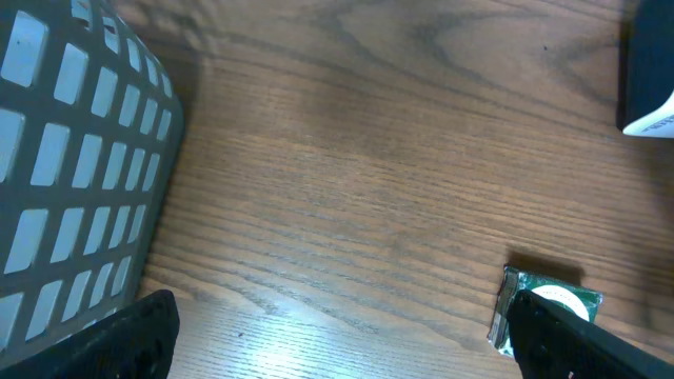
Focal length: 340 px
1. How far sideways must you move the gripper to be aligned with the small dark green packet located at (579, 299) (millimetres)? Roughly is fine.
Best guess: 176 mm right.
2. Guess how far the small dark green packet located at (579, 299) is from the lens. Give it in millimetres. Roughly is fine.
247 mm or so.
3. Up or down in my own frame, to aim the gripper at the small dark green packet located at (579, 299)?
You'd move down.
